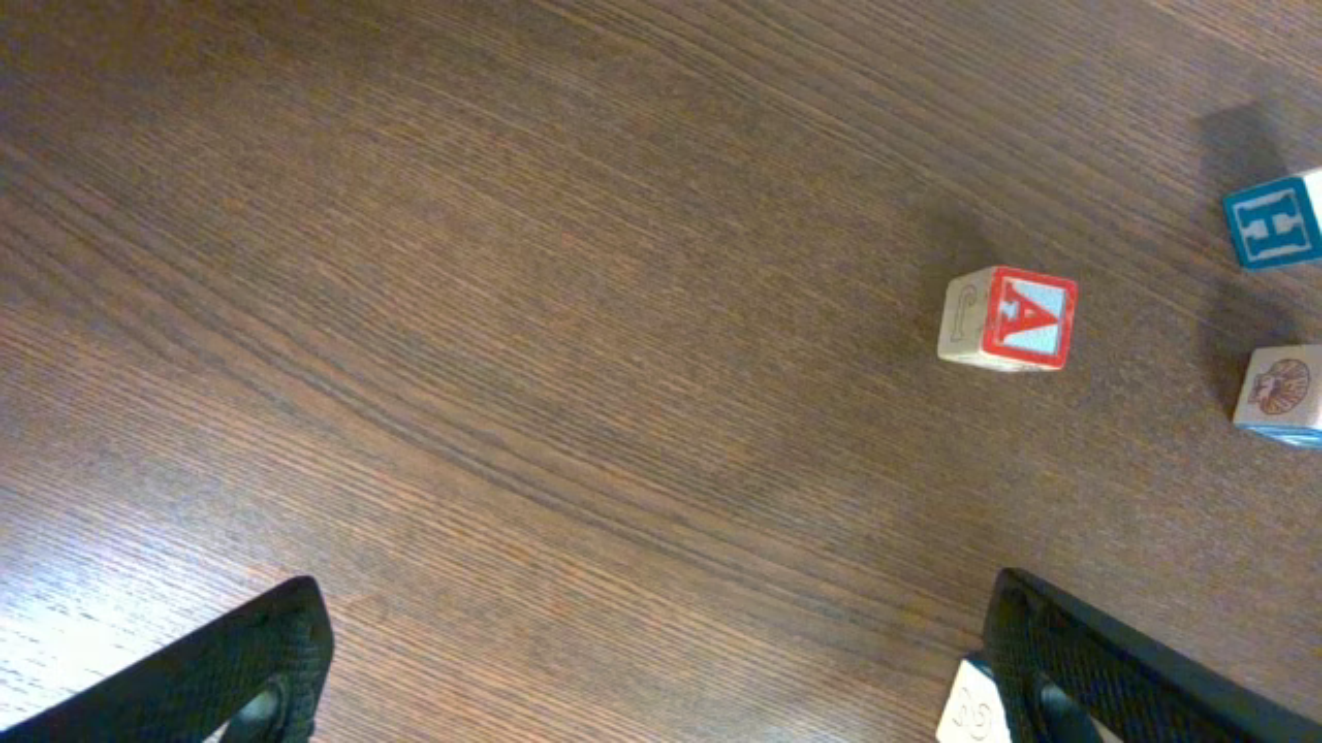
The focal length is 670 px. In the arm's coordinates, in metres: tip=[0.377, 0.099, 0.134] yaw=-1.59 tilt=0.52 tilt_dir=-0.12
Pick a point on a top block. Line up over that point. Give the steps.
Top block: pixel (1269, 209)
Going straight down, the gripper lands at: (635, 491)
Offset right in the image ~ 0.228 m
Offset up in the image ~ 0.104 m
Image right, in the arm's axes = (cos(yaw), sin(yaw)) = (cos(-1.59), sin(-1.59)) = (-0.019, -1.000)
Image up, in the arm's axes = (-sin(yaw), cos(yaw)) = (1.000, -0.019)
Move = offset right * image right + offset up * image up = 0.228 * (-0.019, -1.000) + 0.104 * (1.000, -0.019) = (0.100, -0.230) m
New position = tip + move = (0.377, 0.099) + (0.100, -0.230) = (0.477, -0.131) m
Distance to move = sqrt(0.100**2 + (-0.230)**2) = 0.251 m
Lined up already (within 0.02 m)? 0.251 >= 0.02, so no
